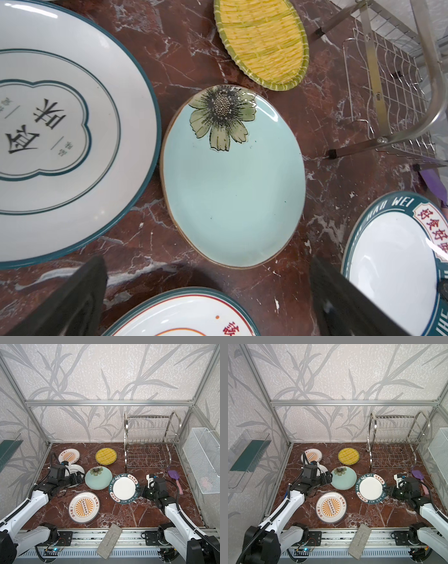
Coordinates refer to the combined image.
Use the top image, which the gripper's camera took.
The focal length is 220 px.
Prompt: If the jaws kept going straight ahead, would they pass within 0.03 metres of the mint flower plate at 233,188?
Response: no

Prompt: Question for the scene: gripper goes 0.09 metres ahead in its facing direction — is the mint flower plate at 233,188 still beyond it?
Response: yes

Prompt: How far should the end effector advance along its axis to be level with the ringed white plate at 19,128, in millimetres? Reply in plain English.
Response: The ringed white plate at 19,128 lies ahead of the gripper tips, along the gripper axis, by 106 millimetres.

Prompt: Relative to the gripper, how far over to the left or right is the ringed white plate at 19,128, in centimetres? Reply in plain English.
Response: For the fingers to line up with the ringed white plate at 19,128, the hand should shift 15.5 centimetres left.

